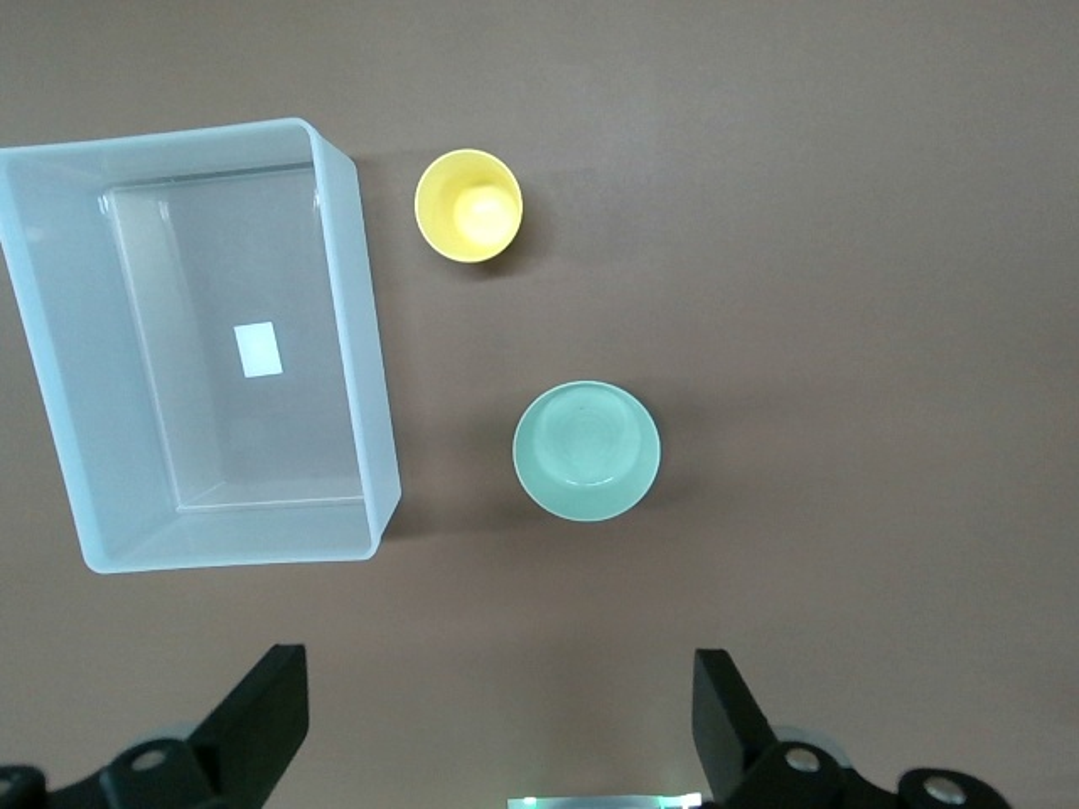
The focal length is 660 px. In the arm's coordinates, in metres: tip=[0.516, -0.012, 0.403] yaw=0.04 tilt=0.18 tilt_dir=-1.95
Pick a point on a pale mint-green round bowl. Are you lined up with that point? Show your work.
Pale mint-green round bowl: at (585, 439)
Spot straight below the gripper: (568, 363)
Offset right in the image ≈ 0.014 m
Offset up in the image ≈ -0.069 m
Image right, in the arm's axes = (cos(yaw), sin(yaw)) = (cos(0.04), sin(0.04)) = (0.999, 0.040)
Image up, in the arm's axes = (-sin(yaw), cos(yaw)) = (-0.040, 0.999)
Move = offset right · image right + offset up · image up = 0.014 · (0.999, 0.040) + (-0.069) · (-0.040, 0.999) = (0.017, -0.068) m
Target = tip + move = (0.516, -0.012) + (0.017, -0.068) = (0.533, -0.080) m
Distance to move = √(0.017² + (-0.068)²) = 0.070 m
Lined up (within 0.02 m)? 0.070 ≥ 0.02, so no
